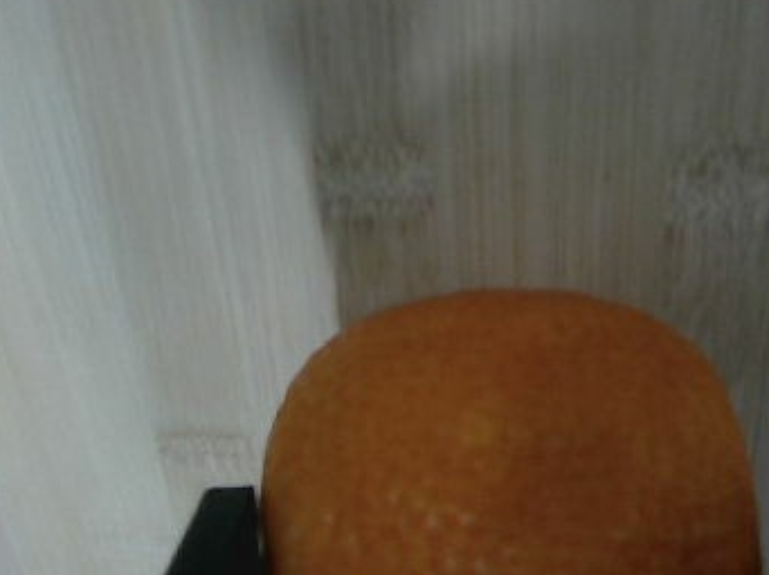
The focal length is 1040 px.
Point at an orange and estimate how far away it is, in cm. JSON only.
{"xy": [511, 479], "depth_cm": 12.5}
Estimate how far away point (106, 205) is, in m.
0.17
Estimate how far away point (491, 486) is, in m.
0.12
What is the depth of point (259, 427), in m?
0.19
